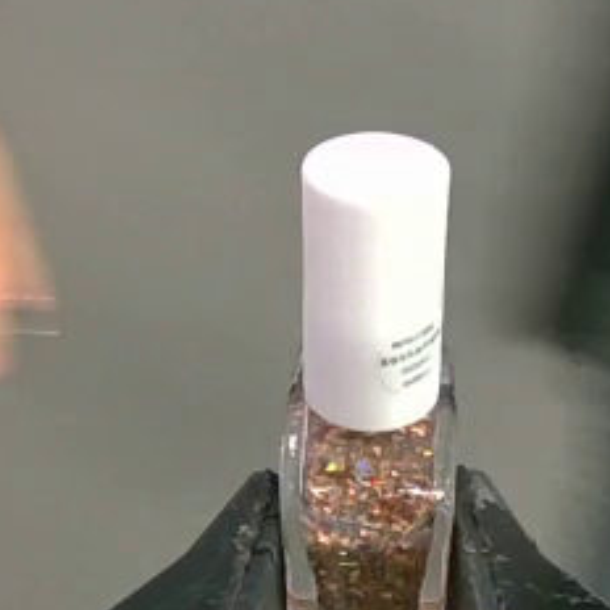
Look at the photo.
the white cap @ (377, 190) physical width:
1.5 cm
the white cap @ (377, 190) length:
3.3 cm
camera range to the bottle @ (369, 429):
11.6 cm
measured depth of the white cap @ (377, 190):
10.0 cm
